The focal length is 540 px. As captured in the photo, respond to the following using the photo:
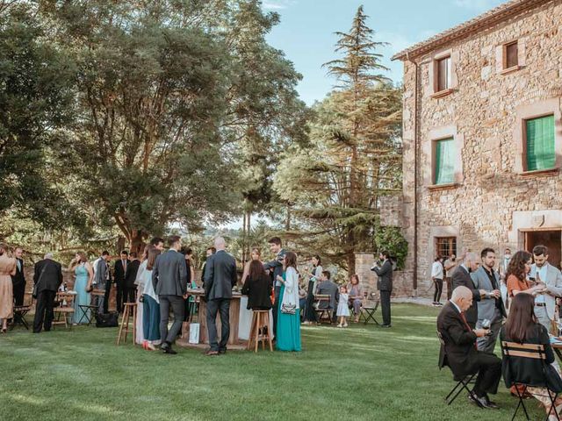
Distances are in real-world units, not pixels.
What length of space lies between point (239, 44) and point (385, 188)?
11209 mm

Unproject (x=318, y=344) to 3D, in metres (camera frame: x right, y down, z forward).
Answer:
(0.69, 2.46, 10.01)

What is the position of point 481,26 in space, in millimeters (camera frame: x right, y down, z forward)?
(6887, -6315, 18672)

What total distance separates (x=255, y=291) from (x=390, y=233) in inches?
494

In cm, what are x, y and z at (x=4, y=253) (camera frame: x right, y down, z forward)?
(-562, 87, 1108)

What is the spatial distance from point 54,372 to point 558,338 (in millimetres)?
6044

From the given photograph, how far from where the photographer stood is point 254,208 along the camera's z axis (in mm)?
30828

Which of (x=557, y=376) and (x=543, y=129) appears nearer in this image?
(x=557, y=376)

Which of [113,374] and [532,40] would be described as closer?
[113,374]

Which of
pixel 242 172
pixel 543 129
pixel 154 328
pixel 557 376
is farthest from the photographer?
pixel 242 172

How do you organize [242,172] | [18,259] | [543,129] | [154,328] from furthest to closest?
[242,172]
[543,129]
[18,259]
[154,328]

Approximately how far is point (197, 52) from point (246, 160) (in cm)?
1227

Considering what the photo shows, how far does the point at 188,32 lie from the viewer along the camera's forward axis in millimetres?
17688

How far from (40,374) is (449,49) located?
58.5ft

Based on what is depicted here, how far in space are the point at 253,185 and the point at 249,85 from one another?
9.33m

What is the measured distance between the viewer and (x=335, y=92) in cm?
2894

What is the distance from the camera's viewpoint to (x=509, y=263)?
7.05 m

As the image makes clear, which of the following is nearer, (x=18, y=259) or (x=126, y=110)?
(x=18, y=259)

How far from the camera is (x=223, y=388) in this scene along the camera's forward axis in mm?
6266

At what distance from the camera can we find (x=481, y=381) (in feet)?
18.9

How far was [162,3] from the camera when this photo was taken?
19.2 m

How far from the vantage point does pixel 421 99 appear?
20.8 meters

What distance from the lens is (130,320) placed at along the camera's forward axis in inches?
536
